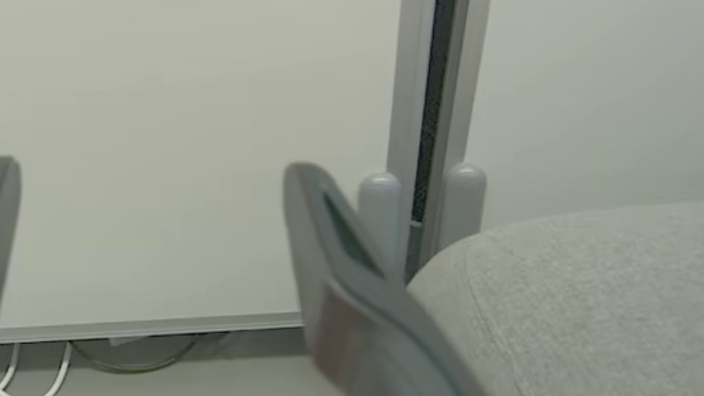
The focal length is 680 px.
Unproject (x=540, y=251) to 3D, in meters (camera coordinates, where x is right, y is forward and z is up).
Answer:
(0.095, 0.397, -0.027)

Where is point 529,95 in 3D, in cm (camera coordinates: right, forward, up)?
(15.6, 67.5, 9.6)

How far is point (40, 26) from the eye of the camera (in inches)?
20.10

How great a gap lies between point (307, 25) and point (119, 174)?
8.60 inches

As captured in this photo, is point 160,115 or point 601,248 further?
point 160,115

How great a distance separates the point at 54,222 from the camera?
0.606 metres

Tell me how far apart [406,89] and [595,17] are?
17.1 cm

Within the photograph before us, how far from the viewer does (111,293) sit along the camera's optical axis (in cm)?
66.4

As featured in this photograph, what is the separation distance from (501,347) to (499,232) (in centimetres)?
10.5

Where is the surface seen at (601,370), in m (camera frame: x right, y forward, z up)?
(0.098, 0.315, -0.070)

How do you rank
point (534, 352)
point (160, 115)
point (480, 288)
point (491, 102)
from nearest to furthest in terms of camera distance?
1. point (534, 352)
2. point (480, 288)
3. point (160, 115)
4. point (491, 102)

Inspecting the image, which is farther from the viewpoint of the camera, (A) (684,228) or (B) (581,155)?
(B) (581,155)

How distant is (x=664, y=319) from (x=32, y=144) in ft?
1.579

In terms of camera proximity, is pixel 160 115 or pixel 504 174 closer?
pixel 160 115

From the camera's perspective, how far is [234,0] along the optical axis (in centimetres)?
54.7

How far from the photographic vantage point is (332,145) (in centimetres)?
64.2

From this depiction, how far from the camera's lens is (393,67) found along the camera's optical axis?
61.8 centimetres

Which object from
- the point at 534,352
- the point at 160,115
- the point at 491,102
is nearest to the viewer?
the point at 534,352

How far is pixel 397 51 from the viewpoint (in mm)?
612

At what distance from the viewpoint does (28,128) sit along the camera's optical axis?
0.552 m

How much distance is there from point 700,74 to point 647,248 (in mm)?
385

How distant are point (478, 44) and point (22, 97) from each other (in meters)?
0.407

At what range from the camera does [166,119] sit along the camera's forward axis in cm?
58.4
